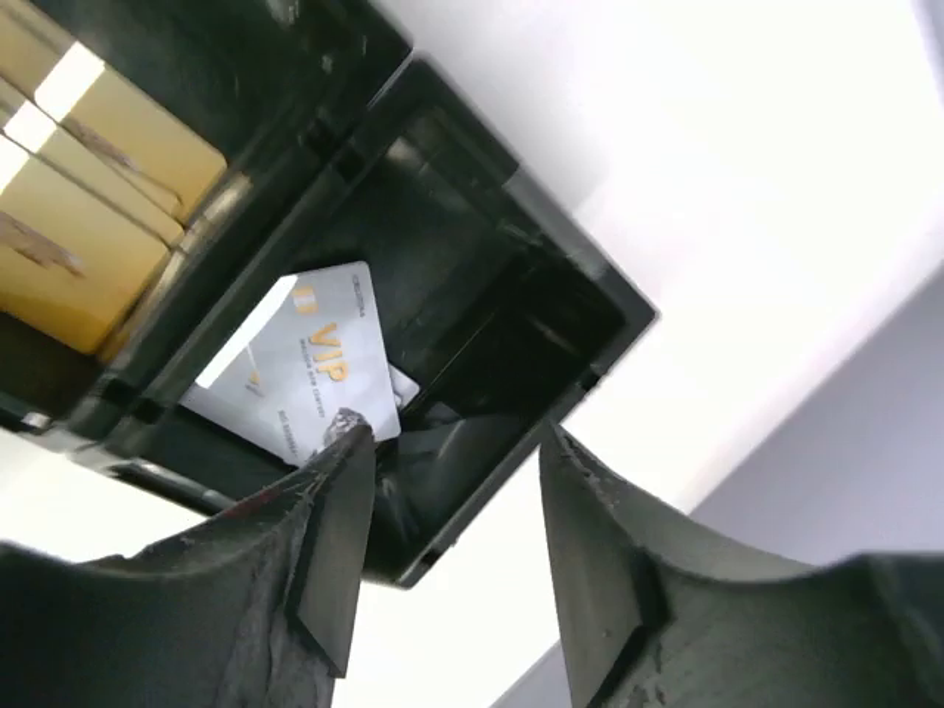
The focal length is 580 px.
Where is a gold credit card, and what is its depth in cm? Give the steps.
Position in the image: (77, 261)
Edge pixels: (7, 312), (87, 192)
Size in the image = √((87 - 7)² + (312 - 192)²) = 144 px
Physical size ≈ 5.3 cm
Depth = focal length × physical size / size in the image = 580 × 5.3 / 144 = 21.3 cm
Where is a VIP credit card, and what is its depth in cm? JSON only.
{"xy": [306, 357], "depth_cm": 24.1}
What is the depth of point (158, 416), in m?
0.163
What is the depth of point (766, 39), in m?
0.267
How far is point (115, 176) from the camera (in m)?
0.198
